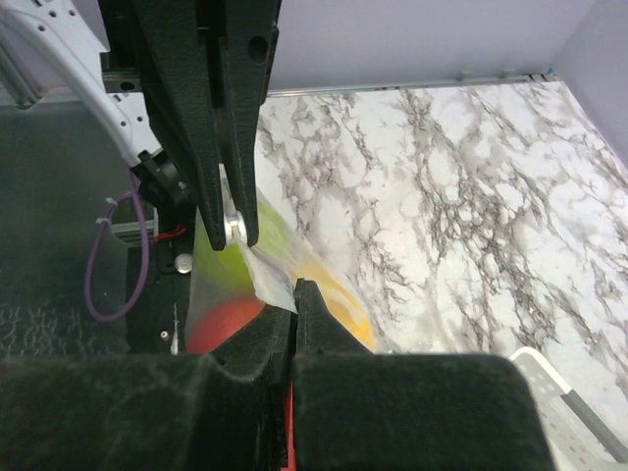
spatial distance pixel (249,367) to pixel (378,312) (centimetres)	48
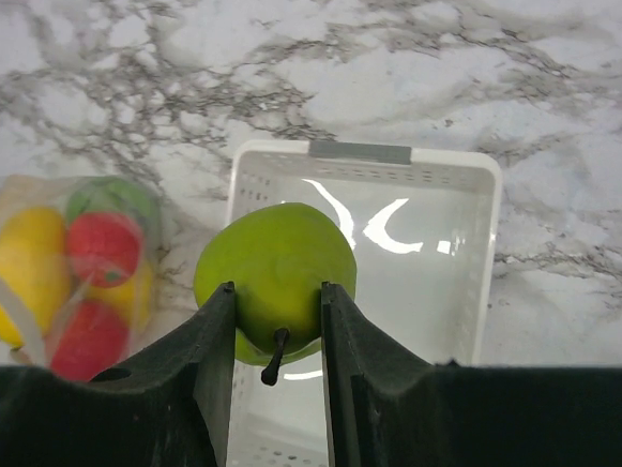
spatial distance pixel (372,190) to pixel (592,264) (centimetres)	20
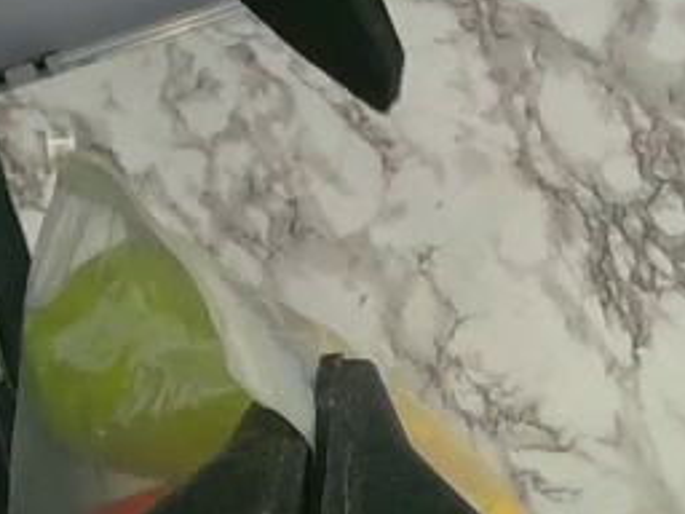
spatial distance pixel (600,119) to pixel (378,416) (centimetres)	59
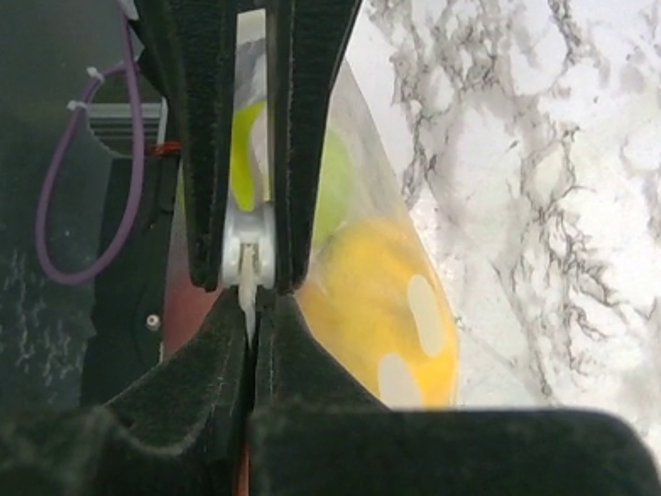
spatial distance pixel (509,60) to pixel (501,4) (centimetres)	6
